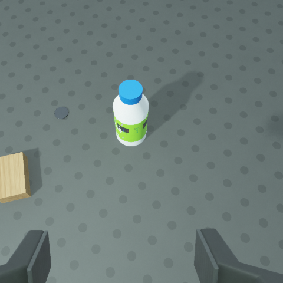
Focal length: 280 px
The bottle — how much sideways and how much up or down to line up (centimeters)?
right by 1.3; up by 2.6
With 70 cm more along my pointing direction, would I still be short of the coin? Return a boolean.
False
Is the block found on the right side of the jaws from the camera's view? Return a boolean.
False
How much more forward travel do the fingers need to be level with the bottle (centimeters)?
23.9
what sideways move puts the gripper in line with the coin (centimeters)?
left by 10.1
